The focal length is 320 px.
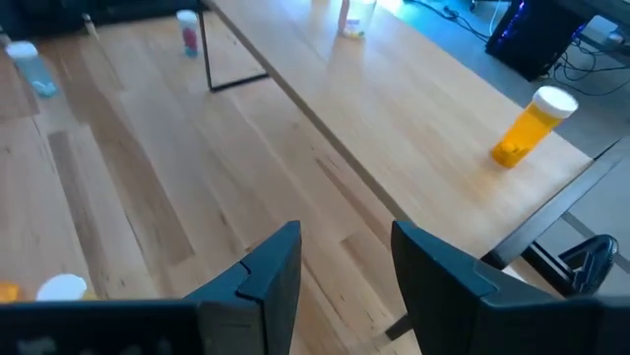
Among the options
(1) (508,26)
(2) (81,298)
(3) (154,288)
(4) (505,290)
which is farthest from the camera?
(1) (508,26)

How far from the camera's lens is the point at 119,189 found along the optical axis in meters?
0.345

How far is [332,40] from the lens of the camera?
0.326 m

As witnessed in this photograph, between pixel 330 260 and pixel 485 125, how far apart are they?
0.653 feet

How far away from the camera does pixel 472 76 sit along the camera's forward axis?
0.330 meters

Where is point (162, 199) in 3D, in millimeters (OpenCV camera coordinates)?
(-173, 23, 346)

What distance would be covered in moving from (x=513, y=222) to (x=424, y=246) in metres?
0.176

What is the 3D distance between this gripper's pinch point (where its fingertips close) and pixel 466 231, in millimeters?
134

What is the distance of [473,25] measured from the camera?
2.699 metres

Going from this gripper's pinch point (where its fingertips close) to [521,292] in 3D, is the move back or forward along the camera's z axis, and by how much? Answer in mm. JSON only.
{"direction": "back", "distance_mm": 49}

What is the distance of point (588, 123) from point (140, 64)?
259.6 cm

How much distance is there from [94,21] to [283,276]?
619 mm

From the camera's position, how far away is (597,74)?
8.301 feet

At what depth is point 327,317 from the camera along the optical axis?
0.989ft

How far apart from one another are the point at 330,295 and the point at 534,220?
0.644ft

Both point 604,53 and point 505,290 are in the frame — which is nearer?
point 505,290

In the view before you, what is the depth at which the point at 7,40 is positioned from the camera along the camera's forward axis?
1.462 ft

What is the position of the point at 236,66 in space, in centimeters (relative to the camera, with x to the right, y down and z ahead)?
(-13.7, -17.9, 51.1)

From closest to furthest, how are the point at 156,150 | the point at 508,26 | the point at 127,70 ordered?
the point at 156,150 < the point at 127,70 < the point at 508,26

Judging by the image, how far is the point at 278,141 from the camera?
428 mm

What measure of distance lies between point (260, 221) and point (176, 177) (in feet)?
0.369

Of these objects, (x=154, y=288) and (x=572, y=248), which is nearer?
(x=154, y=288)

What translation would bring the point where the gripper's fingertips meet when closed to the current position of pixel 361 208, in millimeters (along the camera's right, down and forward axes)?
(37, 18, 275)

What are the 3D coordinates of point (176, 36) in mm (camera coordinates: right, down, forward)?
(-244, -237, 533)

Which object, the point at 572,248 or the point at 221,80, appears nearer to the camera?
the point at 572,248

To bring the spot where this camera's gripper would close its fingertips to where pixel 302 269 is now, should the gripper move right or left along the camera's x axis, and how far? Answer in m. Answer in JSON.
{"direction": "left", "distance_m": 0.030}

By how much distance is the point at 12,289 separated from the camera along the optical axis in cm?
26.2
